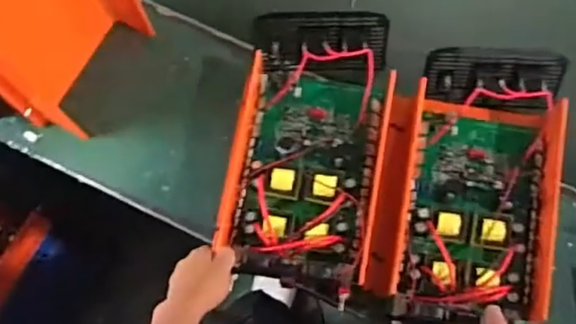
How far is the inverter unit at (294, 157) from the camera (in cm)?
81.8
